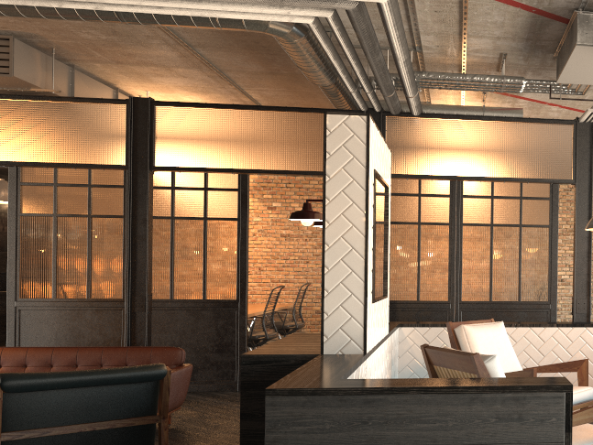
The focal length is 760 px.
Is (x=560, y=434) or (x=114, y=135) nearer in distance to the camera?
(x=560, y=434)

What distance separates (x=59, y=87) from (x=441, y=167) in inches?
131

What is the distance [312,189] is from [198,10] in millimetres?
7409

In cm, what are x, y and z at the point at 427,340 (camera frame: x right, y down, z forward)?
(102, 97, 637)

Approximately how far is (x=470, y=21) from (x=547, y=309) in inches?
140

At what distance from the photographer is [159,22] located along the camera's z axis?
17.4 feet

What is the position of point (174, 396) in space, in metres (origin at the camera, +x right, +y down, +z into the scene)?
(-0.89, 1.36, 6.58)

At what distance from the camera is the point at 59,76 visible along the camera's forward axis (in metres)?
7.92

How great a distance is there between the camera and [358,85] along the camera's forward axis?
698 centimetres

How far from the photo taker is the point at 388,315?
17.9 feet

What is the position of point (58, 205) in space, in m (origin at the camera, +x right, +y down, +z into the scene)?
(-2.19, -0.14, 8.93)

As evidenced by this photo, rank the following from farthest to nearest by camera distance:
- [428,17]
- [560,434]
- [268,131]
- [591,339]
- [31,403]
1. [268,131]
2. [591,339]
3. [428,17]
4. [31,403]
5. [560,434]

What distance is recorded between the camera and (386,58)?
270 inches

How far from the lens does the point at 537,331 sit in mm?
6195

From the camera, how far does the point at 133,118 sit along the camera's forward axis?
7.72 meters

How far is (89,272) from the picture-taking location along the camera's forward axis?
28.9ft

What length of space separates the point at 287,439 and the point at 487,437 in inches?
29.7

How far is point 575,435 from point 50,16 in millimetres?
3957

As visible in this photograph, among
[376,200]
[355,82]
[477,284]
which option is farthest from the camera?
[477,284]

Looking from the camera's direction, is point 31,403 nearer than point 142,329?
Yes

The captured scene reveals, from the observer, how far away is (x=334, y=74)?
6476mm

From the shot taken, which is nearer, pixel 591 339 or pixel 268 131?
pixel 591 339

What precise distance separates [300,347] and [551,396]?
1.99 metres
